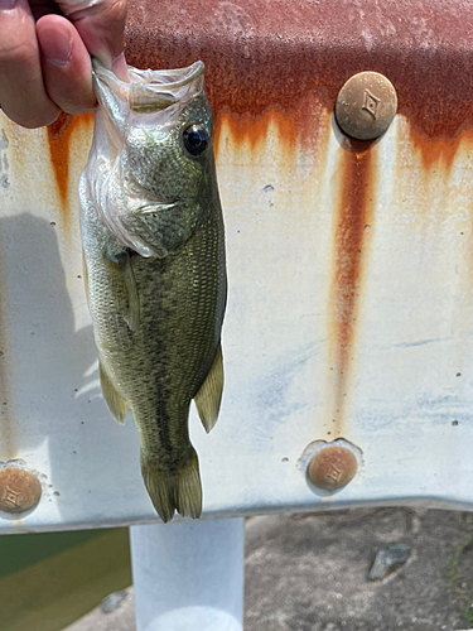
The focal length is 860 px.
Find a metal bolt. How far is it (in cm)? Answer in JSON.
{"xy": [366, 105], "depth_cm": 45.2}
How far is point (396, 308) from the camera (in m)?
0.50
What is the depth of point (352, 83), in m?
0.45
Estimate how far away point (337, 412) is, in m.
0.51
